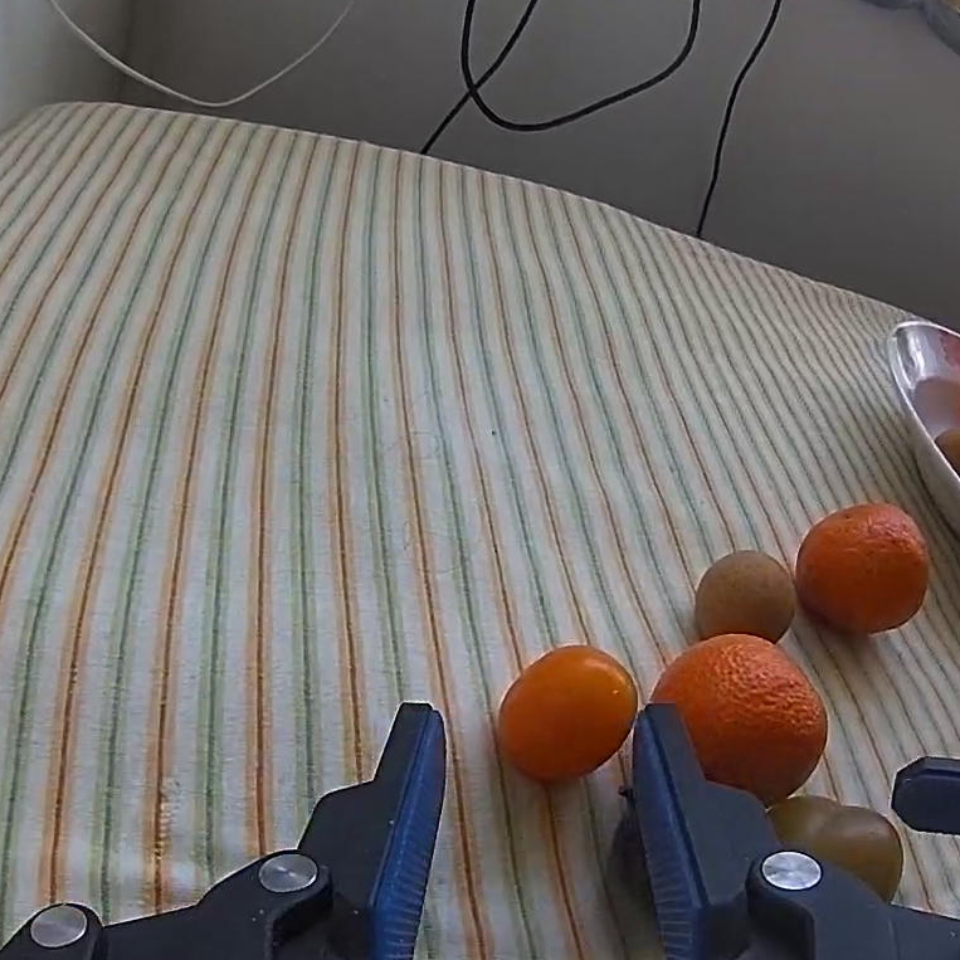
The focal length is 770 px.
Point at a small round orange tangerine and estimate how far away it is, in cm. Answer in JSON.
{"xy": [571, 705], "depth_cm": 13.5}
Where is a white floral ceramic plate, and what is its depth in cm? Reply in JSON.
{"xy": [935, 364], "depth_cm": 31.7}
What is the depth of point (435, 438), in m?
0.199
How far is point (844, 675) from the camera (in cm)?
19.5
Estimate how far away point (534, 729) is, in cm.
13.7
